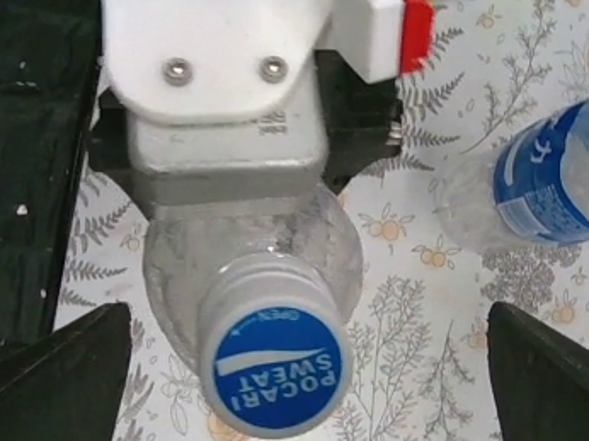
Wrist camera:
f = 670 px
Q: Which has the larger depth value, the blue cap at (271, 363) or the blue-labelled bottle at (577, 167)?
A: The blue-labelled bottle.
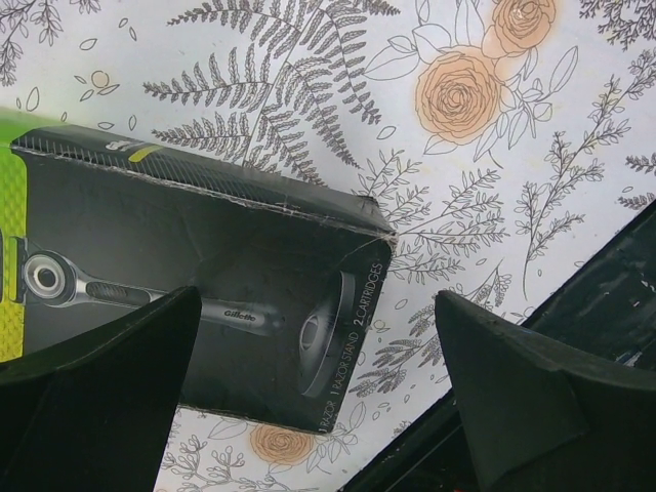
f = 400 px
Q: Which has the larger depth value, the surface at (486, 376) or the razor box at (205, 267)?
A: The razor box at (205, 267).
